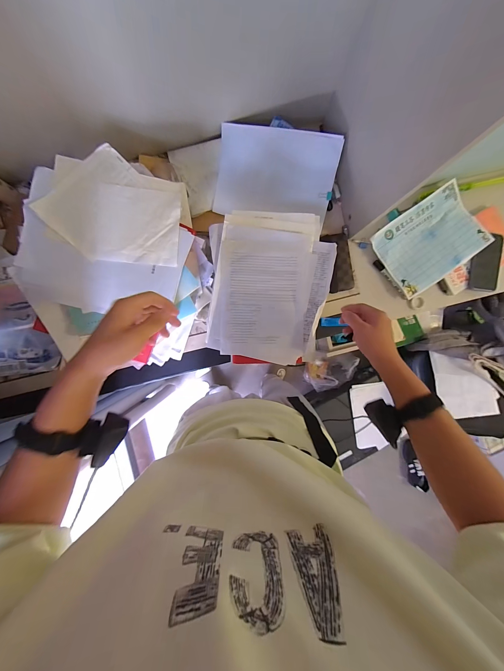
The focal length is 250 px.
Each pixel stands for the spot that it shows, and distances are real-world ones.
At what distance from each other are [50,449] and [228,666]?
261 mm

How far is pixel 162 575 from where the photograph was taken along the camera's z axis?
0.683 feet

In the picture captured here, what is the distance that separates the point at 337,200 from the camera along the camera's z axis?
2.275ft

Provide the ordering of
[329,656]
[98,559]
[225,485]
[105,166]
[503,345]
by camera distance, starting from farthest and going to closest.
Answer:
[503,345] → [105,166] → [225,485] → [98,559] → [329,656]

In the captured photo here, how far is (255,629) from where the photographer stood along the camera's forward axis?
17.8 centimetres

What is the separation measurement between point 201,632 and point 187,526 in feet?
0.318

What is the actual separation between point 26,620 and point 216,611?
14.8 centimetres

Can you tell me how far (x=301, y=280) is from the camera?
0.602 m

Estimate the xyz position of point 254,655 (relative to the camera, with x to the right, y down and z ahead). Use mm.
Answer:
(1, 199, 157)

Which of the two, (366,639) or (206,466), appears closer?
(366,639)

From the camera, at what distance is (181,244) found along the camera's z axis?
56.5 centimetres

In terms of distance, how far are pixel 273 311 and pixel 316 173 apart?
35.8 centimetres

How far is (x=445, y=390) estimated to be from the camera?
1.071m

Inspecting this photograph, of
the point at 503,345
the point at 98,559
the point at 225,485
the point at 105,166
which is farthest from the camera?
the point at 503,345

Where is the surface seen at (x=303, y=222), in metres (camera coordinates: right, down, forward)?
(0.122, -0.269, 0.601)

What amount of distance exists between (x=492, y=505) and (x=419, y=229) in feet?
2.147

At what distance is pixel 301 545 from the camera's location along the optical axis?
0.251 metres

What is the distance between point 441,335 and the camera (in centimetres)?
110.3

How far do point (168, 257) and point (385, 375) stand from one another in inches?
19.48

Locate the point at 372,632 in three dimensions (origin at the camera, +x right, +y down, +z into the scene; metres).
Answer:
(0.088, 0.216, 0.183)

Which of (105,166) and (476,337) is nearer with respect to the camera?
(105,166)

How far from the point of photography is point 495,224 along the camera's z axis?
716 mm

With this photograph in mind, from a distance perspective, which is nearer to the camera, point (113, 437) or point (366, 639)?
point (366, 639)
